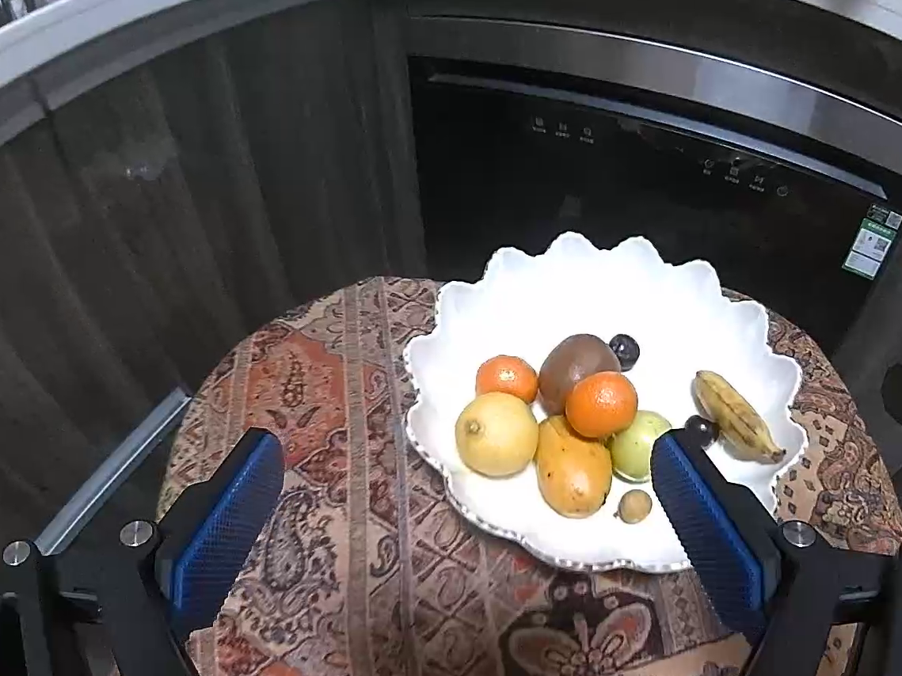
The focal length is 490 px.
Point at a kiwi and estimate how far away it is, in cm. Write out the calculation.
Pixel: (572, 367)
Endpoints: (540, 393), (606, 344)
Size in the image = √((606 - 540)² + (393 - 344)²) = 82 px
True size ≈ 6.0 cm
Distance = focal length × true size / size in the image = 490 × 6.0 / 82 = 35.9 cm
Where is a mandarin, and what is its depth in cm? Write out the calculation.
Pixel: (507, 379)
Endpoints: (477, 372), (537, 382)
Size in the image = √((537 - 477)² + (382 - 372)²) = 61 px
True size ≈ 4.3 cm
Distance = focal length × true size / size in the image = 490 × 4.3 / 61 = 34.5 cm
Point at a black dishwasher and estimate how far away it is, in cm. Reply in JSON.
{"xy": [632, 173], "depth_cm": 49.5}
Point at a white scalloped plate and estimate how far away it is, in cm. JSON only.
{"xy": [553, 300], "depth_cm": 41.3}
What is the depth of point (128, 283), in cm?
36.3
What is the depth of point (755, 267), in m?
0.479
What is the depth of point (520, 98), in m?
0.504
